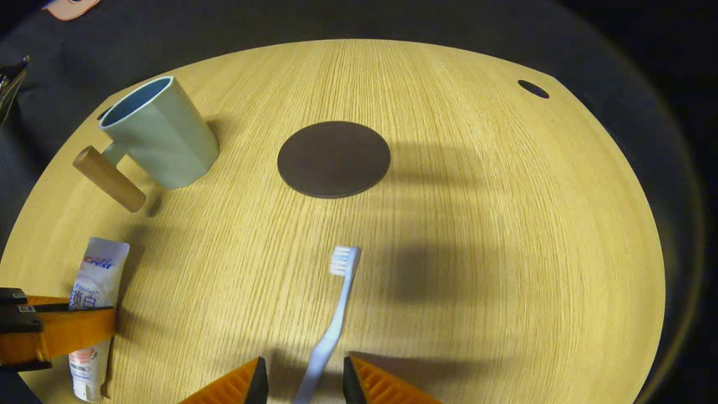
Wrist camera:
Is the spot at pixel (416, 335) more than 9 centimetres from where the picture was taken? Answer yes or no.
Yes
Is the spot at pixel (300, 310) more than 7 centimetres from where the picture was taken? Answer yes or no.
Yes
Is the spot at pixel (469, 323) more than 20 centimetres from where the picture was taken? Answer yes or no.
No
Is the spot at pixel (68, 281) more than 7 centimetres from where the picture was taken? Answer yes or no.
Yes
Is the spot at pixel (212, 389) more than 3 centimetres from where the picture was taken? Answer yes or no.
Yes
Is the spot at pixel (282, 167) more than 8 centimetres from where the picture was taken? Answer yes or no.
Yes
